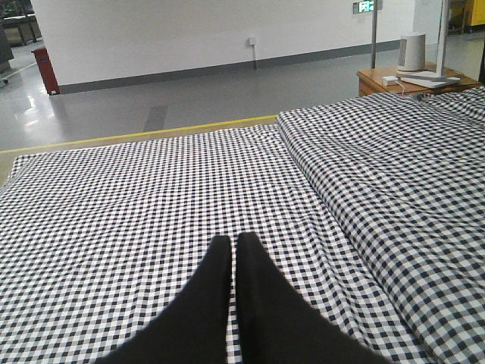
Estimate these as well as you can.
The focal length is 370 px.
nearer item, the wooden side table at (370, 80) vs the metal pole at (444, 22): The metal pole.
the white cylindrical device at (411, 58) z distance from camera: 1841 millimeters.
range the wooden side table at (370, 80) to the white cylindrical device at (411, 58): 209 millimeters.
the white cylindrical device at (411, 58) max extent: 180 millimeters.
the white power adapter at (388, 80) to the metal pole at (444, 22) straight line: 316 millimeters.
